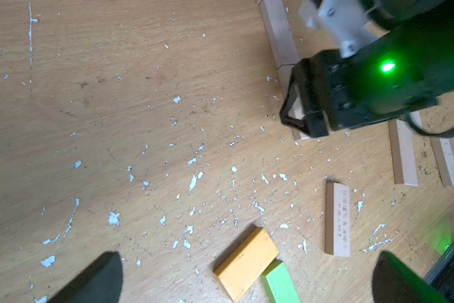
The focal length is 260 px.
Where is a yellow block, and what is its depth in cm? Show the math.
Position in the image: (241, 268)
Edge pixels: (234, 251), (259, 276)
Apparent size = sqrt((259 - 234)^2 + (276 - 251)^2) = 35 px
Real size ≈ 3.3 cm
Distance = focal length * real size / apparent size = 260 * 3.3 / 35 = 24.5 cm
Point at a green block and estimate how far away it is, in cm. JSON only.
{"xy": [277, 281], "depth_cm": 25.4}
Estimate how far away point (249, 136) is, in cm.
29.5
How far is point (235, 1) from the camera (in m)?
0.335
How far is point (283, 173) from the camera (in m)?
0.301
